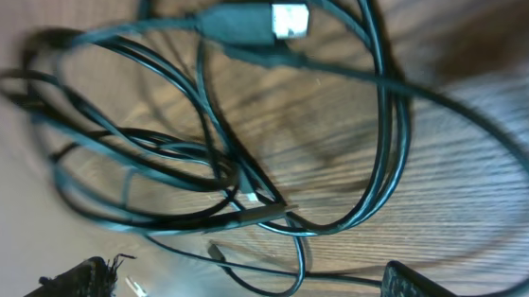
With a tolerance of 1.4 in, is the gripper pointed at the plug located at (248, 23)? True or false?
False

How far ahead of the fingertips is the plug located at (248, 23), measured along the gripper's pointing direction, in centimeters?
Roughly 5.8 cm.

